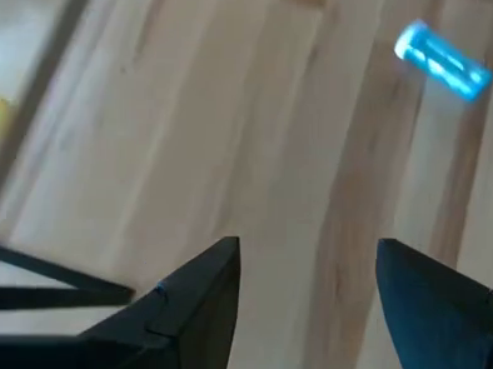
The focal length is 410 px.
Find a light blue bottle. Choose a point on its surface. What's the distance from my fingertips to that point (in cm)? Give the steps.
Where the fingertips would meet: pixel (316, 258), depth ≈ 11.0 cm
Light blue bottle: pixel (422, 48), depth ≈ 27.5 cm
Forward = object depth - fingertip depth = 27.5 - 11.0 = 16.5 cm
Right of the fingertips ≈ 8.7 cm
Down from the fingertips ≈ -11.4 cm
Total distance = √(forward² + right² + down²) = √(16.5² + 8.7² + (-11.4)²) = 21.9 cm
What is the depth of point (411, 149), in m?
0.277
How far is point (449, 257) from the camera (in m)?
0.255
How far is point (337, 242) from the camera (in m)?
0.268
